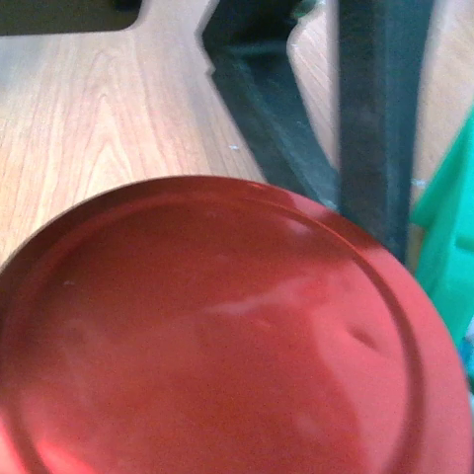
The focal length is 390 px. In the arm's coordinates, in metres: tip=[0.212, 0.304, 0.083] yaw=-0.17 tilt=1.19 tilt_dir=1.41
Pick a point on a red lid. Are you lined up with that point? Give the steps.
Red lid: pixel (192, 325)
Where the gripper would land, going straight down: (204, 373)
Error right in the image ≈ -0.001 m
Error up in the image ≈ -0.008 m (as if seen from straight overhead; perspective puts the point's pixel above the landing spot)
Image right, in the arm's axes = (cos(yaw), sin(yaw)) = (cos(-0.17), sin(-0.17)) = (0.986, -0.169)
Image up, in the arm's axes = (-sin(yaw), cos(yaw)) = (0.169, 0.986)
Move = error right × image right + error up × image up = -0.001 × (0.986, -0.169) + (-0.008) × (0.169, 0.986) = (-0.002, -0.008) m
Target = tip + move = (0.212, 0.304) + (-0.002, -0.008) = (0.210, 0.296) m
Distance to move = √((-0.002)² + (-0.008)²) = 0.008 m
Lined up (within 0.02 m)? 0.008 < 0.02, so yes
